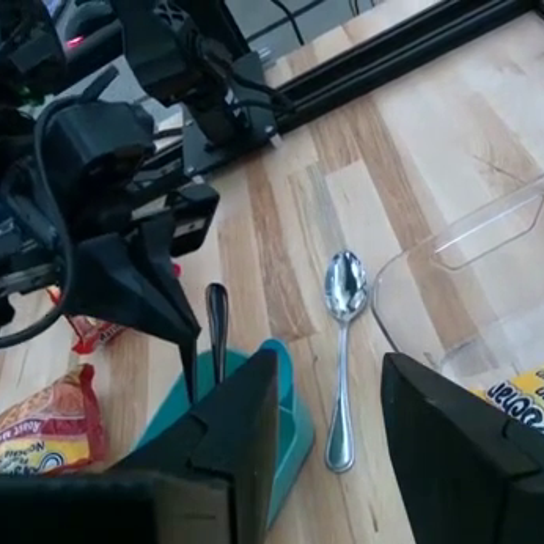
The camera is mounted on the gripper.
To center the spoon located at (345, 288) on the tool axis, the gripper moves 4.0 centimetres to the right and 9.8 centimetres down.
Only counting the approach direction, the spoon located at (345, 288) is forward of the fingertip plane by 30.4 centimetres.
